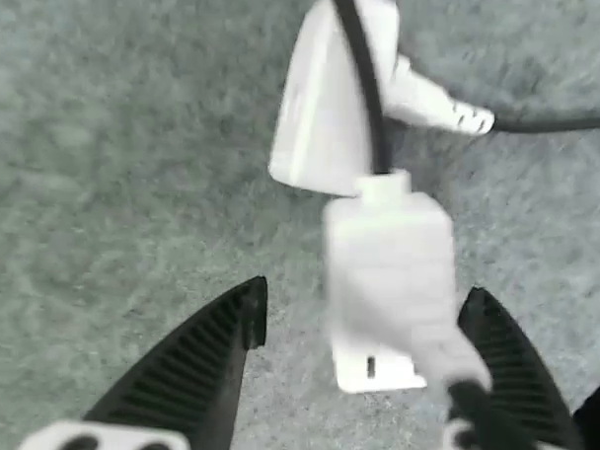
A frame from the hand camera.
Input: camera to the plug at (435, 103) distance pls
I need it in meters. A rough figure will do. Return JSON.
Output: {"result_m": 0.12}
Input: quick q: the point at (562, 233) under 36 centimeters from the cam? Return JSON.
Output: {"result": true}
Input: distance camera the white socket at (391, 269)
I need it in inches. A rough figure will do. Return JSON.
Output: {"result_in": 4}
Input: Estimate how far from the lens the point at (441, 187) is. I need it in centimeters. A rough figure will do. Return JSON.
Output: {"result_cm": 14}
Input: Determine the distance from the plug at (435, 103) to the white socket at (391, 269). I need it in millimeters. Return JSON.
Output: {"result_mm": 49}
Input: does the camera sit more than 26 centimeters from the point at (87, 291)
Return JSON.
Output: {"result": false}
